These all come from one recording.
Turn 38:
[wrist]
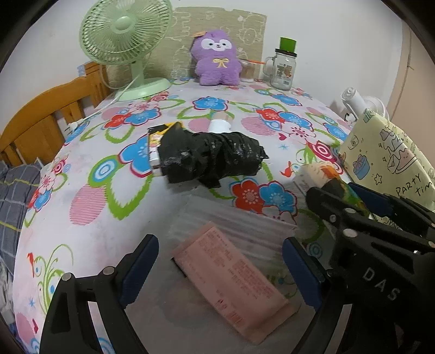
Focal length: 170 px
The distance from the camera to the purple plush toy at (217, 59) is 36 centimeters.
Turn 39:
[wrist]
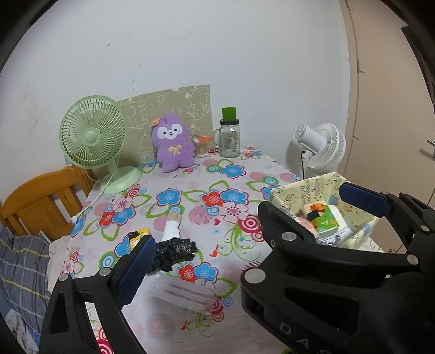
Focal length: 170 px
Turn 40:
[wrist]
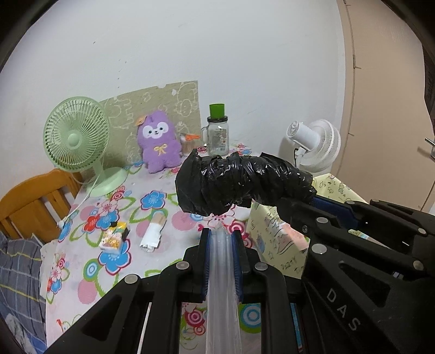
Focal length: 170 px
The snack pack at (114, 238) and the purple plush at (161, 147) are 33 centimeters apart.
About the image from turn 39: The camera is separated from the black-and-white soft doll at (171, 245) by 27 centimeters.
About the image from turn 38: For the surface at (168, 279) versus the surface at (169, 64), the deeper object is the surface at (169, 64).
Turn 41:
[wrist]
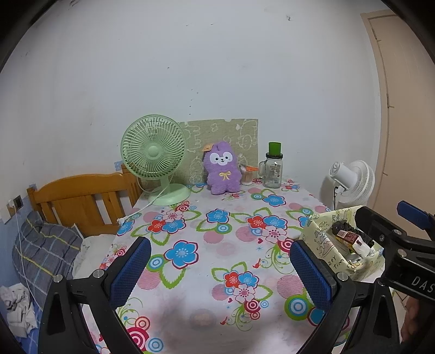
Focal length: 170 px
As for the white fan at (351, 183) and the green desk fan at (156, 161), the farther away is the white fan.
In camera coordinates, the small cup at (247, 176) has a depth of 71 centimeters.
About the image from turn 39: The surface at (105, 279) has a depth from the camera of 6 centimeters.
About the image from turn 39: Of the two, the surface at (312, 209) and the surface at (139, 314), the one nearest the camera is the surface at (139, 314).
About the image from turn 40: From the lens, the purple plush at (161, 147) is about 51 centimeters away.
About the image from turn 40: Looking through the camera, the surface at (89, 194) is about 44 centimeters away.
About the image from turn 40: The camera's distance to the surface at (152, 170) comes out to 53 centimeters.
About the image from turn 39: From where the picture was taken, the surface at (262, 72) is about 62 centimeters away.
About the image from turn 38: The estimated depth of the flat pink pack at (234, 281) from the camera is 10 centimeters.
